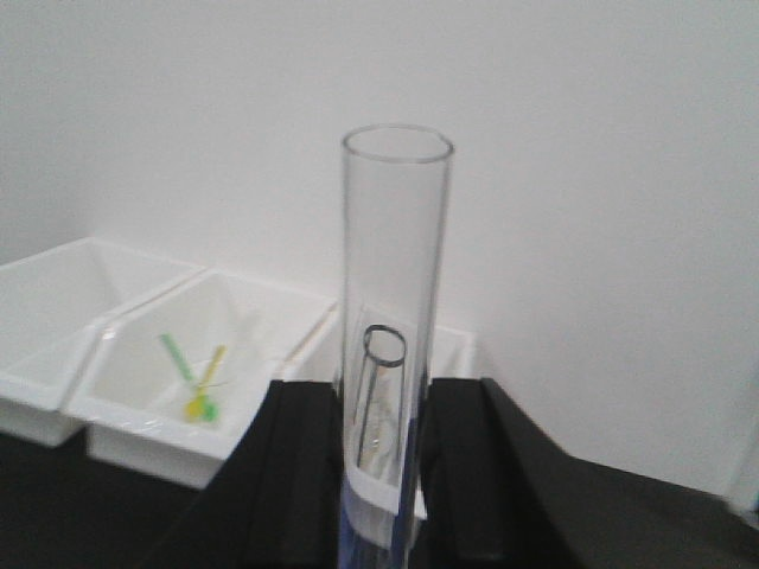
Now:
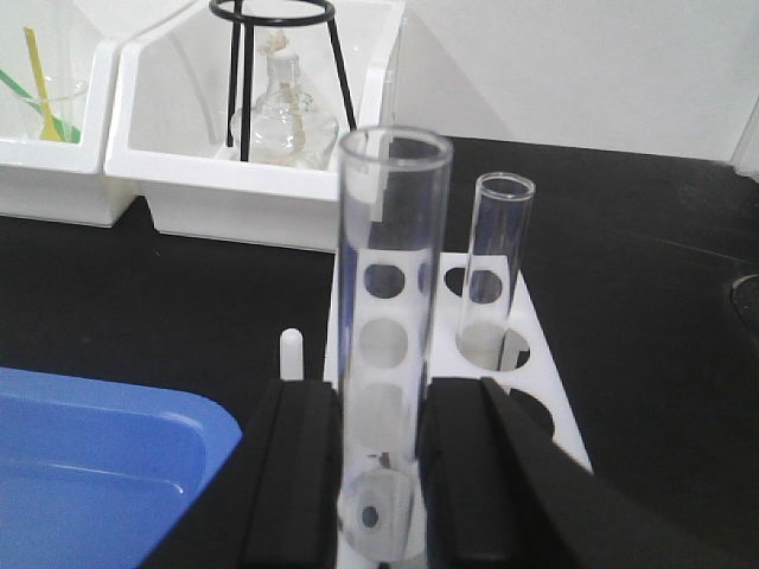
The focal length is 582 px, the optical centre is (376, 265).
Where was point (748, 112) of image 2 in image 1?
[737, 456]
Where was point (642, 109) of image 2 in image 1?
[650, 440]
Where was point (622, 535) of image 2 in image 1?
on the gripper
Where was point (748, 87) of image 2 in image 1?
[736, 437]
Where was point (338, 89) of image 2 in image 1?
hidden
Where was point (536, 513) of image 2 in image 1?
on the gripper
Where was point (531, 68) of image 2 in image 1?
[561, 394]
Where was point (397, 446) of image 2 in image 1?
out of view
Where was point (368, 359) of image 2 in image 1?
out of view
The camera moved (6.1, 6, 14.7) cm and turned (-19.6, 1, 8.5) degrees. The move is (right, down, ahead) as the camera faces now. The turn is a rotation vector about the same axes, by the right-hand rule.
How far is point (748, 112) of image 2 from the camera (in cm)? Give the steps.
Match in image 1: (737, 456)
Lens distortion: small
With the camera's turn undone = (737, 456) rotated by (19.6, -1, -8.5) degrees = (719, 199)
Parallax in y = 199 - 112 = 87 px
Pixels from centre = 199 - 265 = -66 px
Depth = (focal length * move down - pixels from centre * move ahead) / parallax = (582 * 6 - (-66) * 14.7) / 87 = (3492 - (-970.2)) / 87 = 4462.2 / 87 = 51.3 cm
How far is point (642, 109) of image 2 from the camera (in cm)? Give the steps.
Match in image 1: (650, 440)
Lens distortion: small
With the camera's turn undone = (650, 440) rotated by (19.6, -1, -8.5) degrees = (637, 196)
Parallax in y = 196 - 109 = 87 px
Pixels from centre = 196 - 265 = -69 px
Depth = (focal length * move down - pixels from centre * move ahead) / parallax = (582 * 6 - (-69) * 14.7) / 87 = (3492 - (-1014.3)) / 87 = 4506.3 / 87 = 51.8 cm
